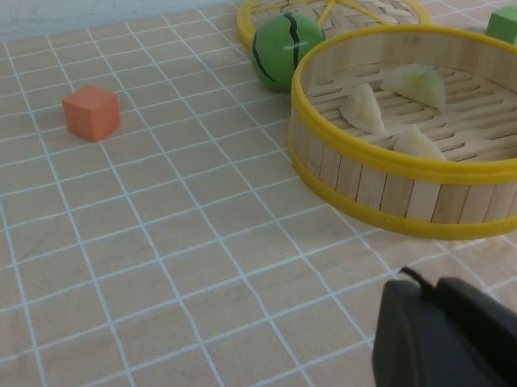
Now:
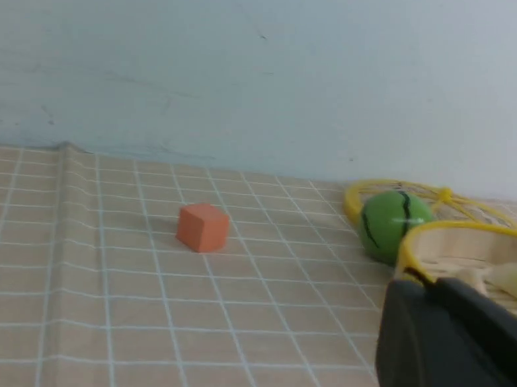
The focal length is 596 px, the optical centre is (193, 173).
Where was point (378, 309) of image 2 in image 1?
[282, 151]
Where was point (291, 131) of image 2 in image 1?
out of view
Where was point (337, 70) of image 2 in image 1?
out of view
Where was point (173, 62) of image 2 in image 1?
out of view
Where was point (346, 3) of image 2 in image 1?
out of view
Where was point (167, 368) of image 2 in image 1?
[83, 288]
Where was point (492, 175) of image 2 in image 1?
out of view
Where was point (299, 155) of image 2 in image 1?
out of view
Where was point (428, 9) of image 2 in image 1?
out of view
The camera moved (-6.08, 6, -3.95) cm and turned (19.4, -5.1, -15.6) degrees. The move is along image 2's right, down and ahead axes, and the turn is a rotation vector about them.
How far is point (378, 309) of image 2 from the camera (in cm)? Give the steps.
In image 1: (282, 151)
Lens distortion: small
Corrected for the turn = (282, 151) rotated by (-19.4, 5.1, 15.6) degrees = (317, 393)
Parallax in y = 393 - 309 = 84 px
Pixels from centre = 393 - 173 = 220 px
Depth = (focal length * move down - pixels from centre * move ahead) / parallax = (596 * 6 - 220 * (-3.95)) / 84 = (3576 - (-869)) / 84 = 4445 / 84 = 52.9 cm
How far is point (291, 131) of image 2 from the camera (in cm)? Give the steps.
In image 1: out of view, so can't triangulate
Depth ~ 78.8 cm
